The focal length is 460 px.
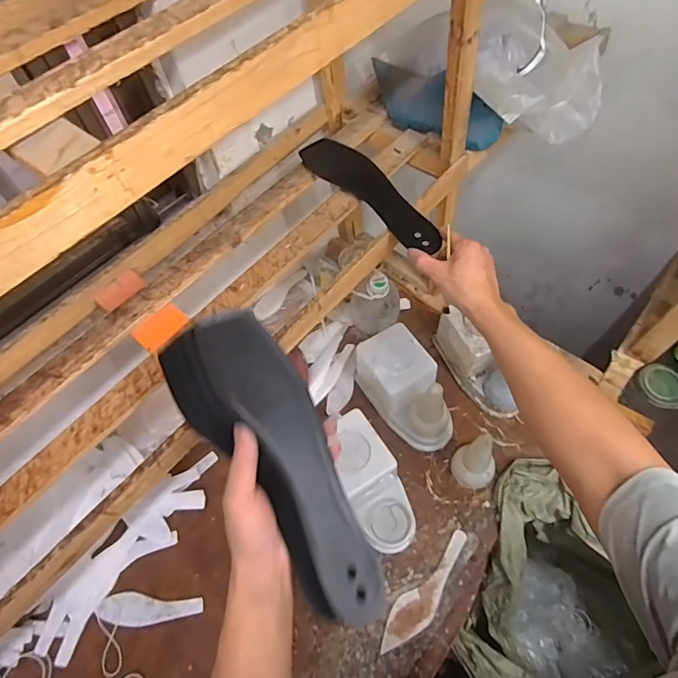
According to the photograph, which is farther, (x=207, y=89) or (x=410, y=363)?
(x=410, y=363)

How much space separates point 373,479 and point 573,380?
32.8 centimetres

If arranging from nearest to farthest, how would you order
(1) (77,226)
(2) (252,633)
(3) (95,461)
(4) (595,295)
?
(1) (77,226), (2) (252,633), (3) (95,461), (4) (595,295)

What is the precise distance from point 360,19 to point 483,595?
33.80 inches

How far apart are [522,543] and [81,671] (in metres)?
0.701

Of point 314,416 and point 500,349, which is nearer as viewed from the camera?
point 314,416

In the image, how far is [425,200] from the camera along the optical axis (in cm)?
64.3

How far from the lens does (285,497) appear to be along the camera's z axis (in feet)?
1.247

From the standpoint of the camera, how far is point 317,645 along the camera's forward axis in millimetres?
660

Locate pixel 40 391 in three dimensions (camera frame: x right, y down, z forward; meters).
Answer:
(-0.346, 0.061, 0.529)

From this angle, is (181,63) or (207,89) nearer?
(207,89)

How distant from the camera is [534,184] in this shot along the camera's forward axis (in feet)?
3.552

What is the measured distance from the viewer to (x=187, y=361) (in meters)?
0.405

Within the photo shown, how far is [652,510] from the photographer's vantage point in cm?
35.5

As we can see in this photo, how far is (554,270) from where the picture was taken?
123.7cm

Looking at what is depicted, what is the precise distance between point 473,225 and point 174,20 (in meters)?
1.078

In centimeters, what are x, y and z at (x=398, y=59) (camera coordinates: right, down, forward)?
(9.8, -46.4, 75.6)

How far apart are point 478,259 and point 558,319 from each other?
94.5 centimetres

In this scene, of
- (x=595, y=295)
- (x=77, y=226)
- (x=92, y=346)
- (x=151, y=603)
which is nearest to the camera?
(x=77, y=226)

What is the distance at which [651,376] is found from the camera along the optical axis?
814mm

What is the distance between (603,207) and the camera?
1038 mm

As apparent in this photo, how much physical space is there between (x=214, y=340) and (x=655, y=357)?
791 millimetres

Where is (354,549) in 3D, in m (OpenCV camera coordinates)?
(0.013, 0.172, 0.374)
